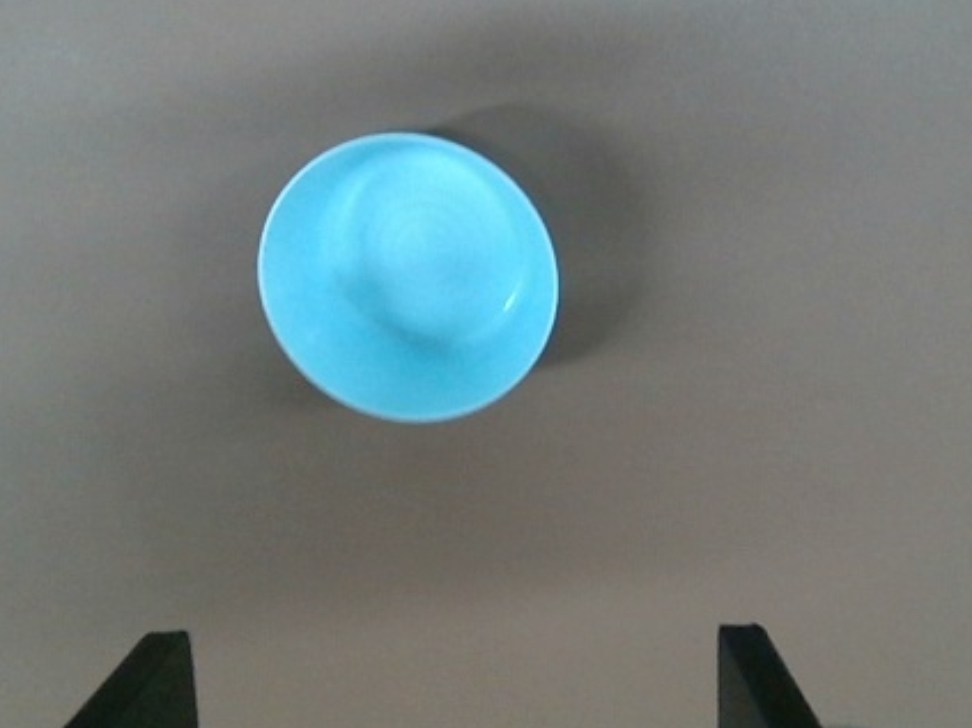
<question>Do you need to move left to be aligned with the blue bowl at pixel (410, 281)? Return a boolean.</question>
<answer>true</answer>
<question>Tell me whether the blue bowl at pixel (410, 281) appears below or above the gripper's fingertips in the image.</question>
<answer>The blue bowl at pixel (410, 281) appears above the gripper's fingertips in the image.</answer>
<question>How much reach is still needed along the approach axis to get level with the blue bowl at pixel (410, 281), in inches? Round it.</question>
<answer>9in or so.</answer>
